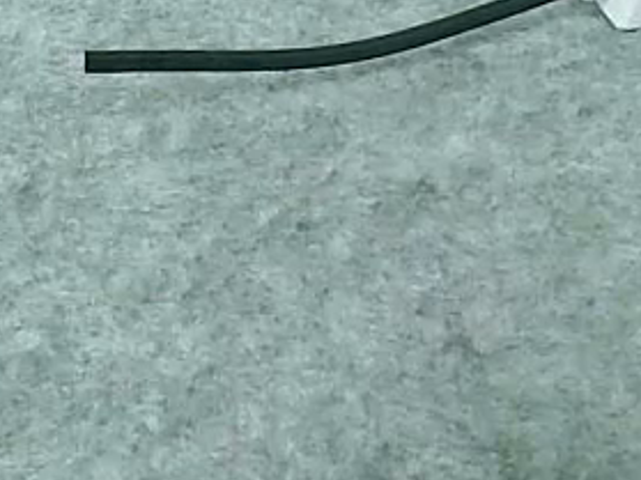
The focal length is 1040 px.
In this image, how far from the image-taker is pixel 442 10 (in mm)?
232

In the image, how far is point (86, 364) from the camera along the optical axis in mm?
193

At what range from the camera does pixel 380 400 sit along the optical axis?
0.628 ft

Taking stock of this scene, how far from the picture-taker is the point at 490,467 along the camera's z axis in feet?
0.615

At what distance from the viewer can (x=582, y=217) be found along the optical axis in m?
0.210

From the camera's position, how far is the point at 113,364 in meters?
0.193

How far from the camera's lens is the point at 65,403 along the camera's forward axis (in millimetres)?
189
